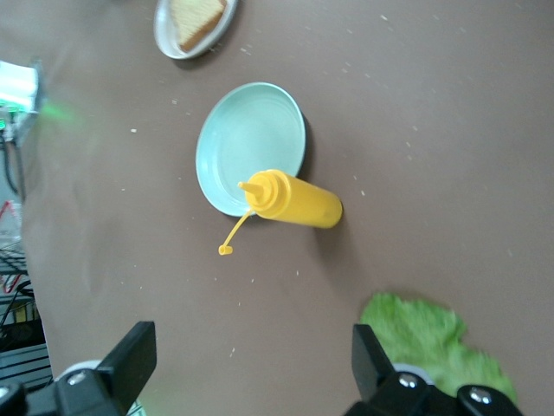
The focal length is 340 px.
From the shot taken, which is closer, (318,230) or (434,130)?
(434,130)

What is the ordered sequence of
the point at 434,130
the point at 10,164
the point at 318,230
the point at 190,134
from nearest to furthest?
the point at 434,130 < the point at 318,230 < the point at 190,134 < the point at 10,164

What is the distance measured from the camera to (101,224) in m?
0.715

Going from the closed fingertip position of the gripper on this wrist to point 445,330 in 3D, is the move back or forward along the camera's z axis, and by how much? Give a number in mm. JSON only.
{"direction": "forward", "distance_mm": 174}

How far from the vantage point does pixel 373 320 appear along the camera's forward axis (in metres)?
0.378

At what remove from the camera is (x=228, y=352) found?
0.496 metres

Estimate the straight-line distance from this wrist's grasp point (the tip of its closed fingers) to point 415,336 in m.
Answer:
0.256

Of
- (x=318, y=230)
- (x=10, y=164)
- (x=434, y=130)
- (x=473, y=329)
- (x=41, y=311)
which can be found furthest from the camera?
(x=10, y=164)

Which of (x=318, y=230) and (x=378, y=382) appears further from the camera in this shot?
(x=318, y=230)

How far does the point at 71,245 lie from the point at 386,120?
74.0cm

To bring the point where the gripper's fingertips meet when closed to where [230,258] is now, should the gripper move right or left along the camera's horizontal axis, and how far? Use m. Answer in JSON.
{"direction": "left", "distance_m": 0.064}

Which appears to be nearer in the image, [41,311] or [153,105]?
[153,105]

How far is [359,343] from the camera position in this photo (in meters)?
0.132

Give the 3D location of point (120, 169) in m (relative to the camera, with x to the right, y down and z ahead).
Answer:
(-0.333, -0.084, 0.701)

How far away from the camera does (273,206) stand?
307 millimetres

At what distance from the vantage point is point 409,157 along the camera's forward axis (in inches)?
15.27

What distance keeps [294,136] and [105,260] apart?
1.617 ft

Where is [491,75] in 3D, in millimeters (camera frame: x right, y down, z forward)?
(225, -142, 352)

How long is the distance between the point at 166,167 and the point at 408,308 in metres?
0.474

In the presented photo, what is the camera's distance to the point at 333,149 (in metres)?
0.441

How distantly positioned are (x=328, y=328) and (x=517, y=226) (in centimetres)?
23.5

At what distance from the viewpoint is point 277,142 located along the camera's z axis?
483mm

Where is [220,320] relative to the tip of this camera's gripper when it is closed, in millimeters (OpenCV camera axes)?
(-79, 109, 347)

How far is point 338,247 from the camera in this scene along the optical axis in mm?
423

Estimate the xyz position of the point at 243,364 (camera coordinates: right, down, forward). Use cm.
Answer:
(-5.1, 22.2, 47.9)

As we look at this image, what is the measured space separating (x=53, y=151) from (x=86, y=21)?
0.349 metres

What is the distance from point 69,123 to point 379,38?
2.582 feet
